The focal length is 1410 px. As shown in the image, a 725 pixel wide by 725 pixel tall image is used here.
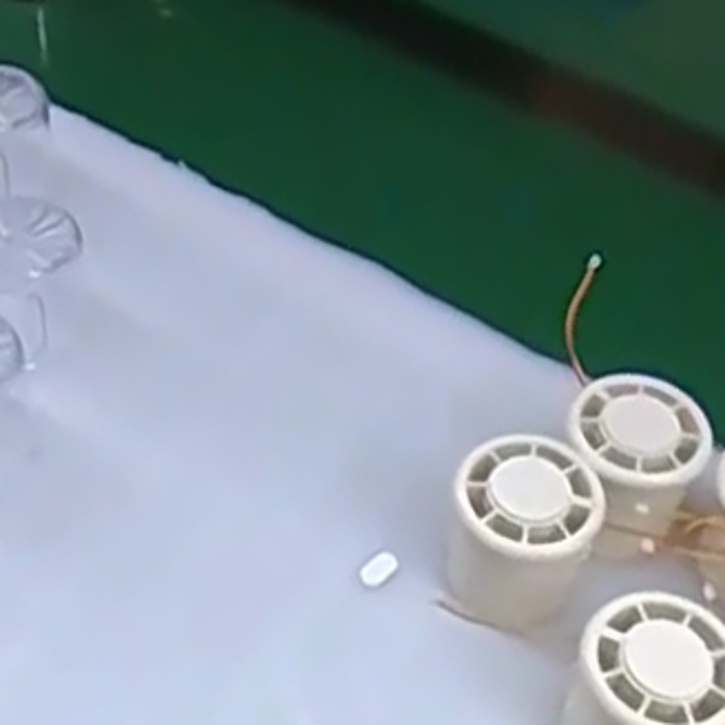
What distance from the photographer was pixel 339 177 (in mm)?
1000

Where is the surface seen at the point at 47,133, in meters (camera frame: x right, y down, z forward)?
(-0.160, -0.116, 0.711)

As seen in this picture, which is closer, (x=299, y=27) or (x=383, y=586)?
(x=383, y=586)

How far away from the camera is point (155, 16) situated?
2.960ft

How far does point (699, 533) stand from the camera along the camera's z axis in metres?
0.551

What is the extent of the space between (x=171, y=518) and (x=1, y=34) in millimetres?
443

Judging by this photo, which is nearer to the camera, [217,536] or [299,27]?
[217,536]

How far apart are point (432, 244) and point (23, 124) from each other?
0.384 meters

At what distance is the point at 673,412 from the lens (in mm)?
575

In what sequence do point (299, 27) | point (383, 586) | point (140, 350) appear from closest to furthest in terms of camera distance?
1. point (383, 586)
2. point (140, 350)
3. point (299, 27)

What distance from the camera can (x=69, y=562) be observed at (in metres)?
0.580

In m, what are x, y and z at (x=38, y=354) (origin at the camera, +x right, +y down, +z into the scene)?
(-0.143, -0.004, 0.622)

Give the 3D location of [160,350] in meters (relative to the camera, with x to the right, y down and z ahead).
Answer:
(-0.094, -0.006, 0.652)

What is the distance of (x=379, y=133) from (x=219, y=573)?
0.463 metres

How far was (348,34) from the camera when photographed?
929 millimetres

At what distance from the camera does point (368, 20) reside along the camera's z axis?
92.0cm

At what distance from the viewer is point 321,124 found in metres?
0.975

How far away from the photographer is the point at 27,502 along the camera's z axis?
0.585m

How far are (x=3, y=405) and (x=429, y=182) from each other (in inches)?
18.29

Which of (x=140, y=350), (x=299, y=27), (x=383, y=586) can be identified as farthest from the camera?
(x=299, y=27)

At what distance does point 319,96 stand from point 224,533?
437 millimetres

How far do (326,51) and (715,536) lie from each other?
0.503 meters

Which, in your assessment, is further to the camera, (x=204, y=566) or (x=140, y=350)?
(x=140, y=350)
